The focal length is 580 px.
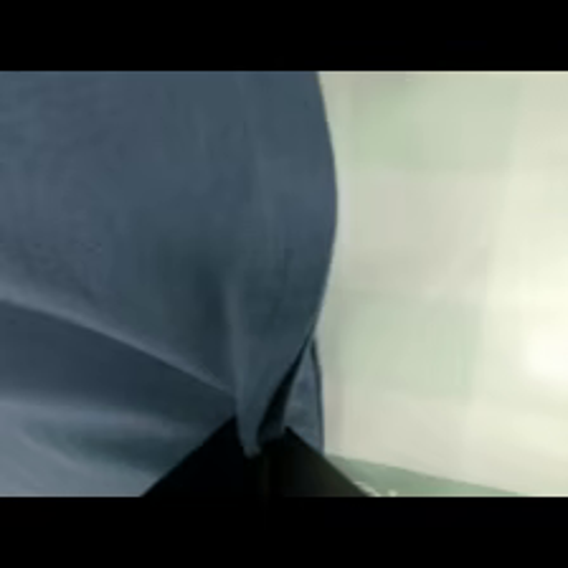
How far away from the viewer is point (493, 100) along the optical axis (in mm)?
149

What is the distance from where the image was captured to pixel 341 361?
8.66 inches

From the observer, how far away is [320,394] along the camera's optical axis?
0.24 metres

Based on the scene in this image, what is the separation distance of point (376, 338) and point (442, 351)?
0.02m

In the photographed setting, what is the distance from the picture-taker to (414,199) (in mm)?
171

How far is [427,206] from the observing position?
172mm

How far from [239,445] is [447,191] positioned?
94 mm

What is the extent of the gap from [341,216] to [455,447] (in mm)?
107

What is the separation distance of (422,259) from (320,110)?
5.6 centimetres

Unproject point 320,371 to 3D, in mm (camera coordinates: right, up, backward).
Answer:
(29, -22, -229)

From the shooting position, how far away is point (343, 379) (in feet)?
0.74

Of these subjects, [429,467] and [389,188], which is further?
[429,467]

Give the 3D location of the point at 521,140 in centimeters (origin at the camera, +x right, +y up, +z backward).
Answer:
(7.2, 4.6, -15.3)

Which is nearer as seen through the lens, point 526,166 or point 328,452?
point 526,166

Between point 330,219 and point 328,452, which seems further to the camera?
point 328,452

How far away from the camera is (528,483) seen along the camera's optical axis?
226mm

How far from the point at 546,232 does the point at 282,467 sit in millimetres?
100

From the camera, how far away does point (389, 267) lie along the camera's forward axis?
0.617 feet

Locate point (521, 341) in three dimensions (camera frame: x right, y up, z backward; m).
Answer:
(0.089, -0.008, -0.189)

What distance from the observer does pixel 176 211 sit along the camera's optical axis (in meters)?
0.20
